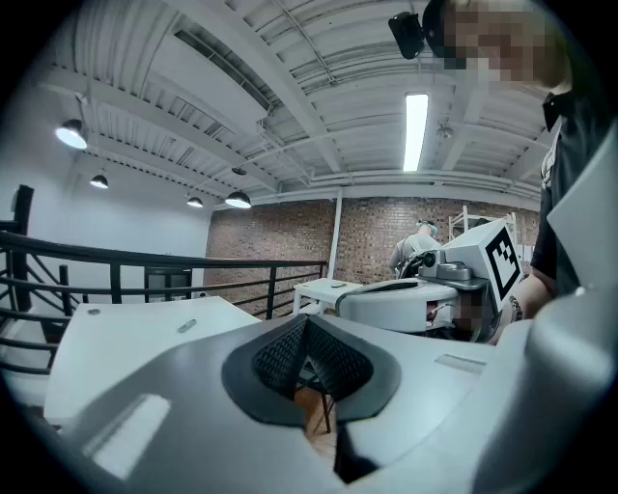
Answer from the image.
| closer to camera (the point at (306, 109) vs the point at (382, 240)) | the point at (306, 109) |
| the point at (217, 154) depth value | 252 centimeters |
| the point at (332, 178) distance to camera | 314 centimeters |
